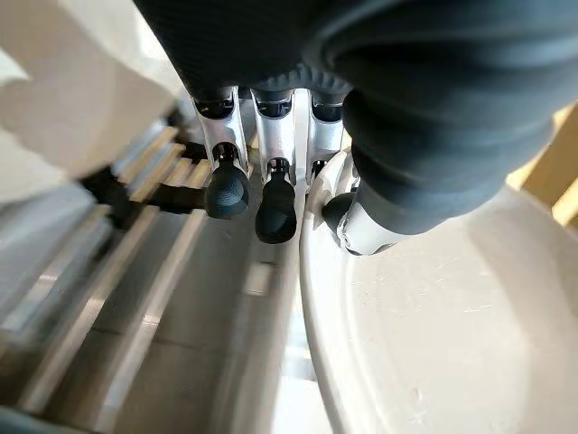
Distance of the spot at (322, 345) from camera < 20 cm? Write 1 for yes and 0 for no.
1
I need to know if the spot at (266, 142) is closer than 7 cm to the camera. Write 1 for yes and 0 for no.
0
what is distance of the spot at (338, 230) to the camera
approx. 10.9 cm
